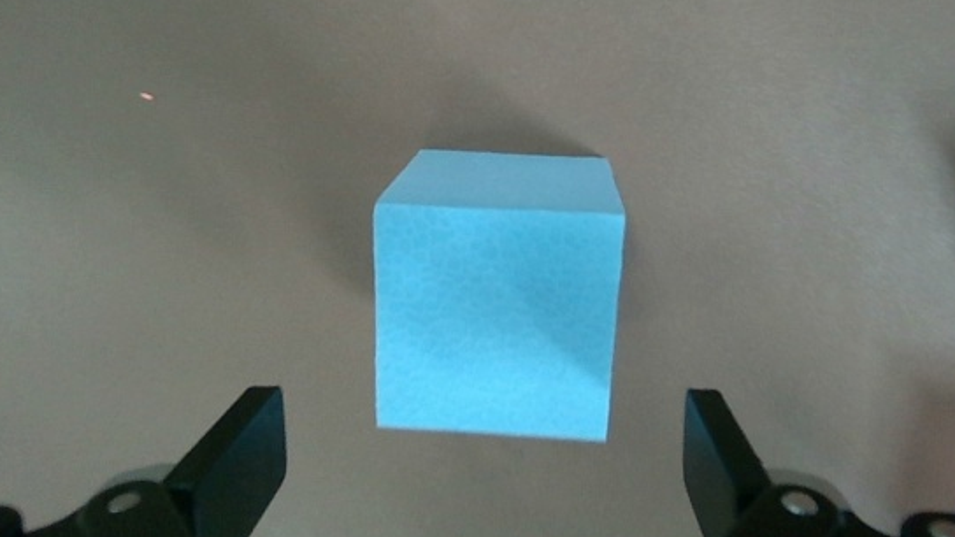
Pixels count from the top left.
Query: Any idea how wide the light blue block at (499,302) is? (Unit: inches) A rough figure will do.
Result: 2 inches.
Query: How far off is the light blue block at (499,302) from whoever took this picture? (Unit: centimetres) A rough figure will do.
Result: 16 centimetres.
